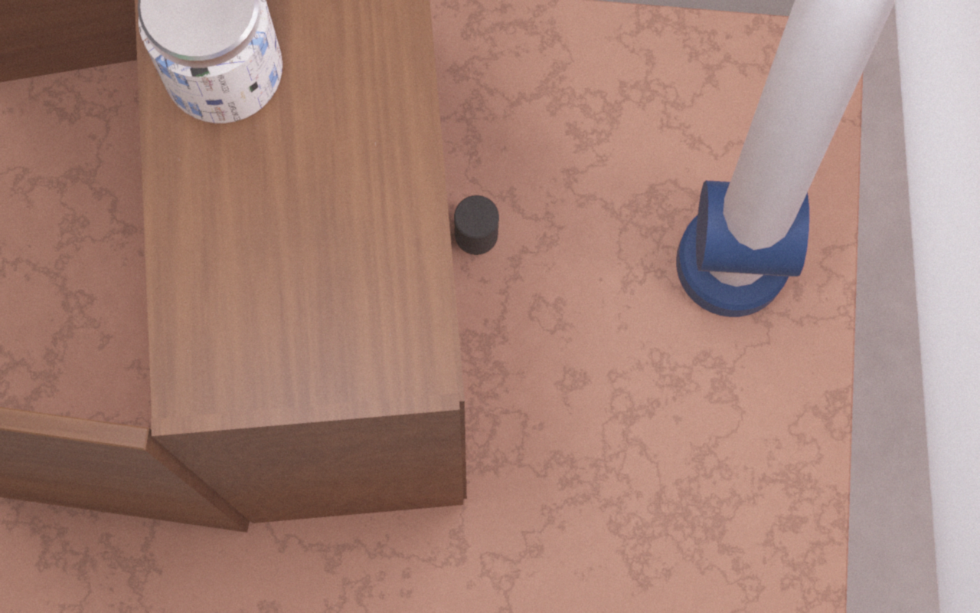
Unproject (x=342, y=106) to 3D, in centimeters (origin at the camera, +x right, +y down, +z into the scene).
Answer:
(-9.5, -12.9, 106.6)

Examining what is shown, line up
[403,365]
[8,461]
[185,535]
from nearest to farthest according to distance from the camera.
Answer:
[403,365]
[8,461]
[185,535]

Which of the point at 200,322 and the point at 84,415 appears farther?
the point at 84,415

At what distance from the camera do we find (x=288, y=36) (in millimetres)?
1077

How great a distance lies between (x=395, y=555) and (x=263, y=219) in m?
0.513

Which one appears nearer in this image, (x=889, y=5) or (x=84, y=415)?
(x=889, y=5)

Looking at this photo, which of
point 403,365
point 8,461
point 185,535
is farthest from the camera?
point 185,535

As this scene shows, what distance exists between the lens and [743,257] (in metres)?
1.400

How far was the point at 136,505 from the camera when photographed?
1.370 metres

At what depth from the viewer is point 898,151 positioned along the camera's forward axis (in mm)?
2497

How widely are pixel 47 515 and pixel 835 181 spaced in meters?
0.790

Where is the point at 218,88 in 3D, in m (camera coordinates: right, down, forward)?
(-0.164, -0.132, 1.000)

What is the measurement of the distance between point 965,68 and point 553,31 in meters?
0.768

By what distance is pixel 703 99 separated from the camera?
62.22 inches

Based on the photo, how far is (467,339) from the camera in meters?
1.522

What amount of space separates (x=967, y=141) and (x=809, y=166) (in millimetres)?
386

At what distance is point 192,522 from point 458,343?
1.707 feet

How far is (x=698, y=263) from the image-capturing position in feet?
4.713

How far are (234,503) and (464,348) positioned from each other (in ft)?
0.935

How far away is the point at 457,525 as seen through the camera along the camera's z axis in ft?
4.859

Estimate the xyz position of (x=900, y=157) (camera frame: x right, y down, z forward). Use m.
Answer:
(0.621, -0.225, 2.495)

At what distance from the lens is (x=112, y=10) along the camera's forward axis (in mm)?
1469
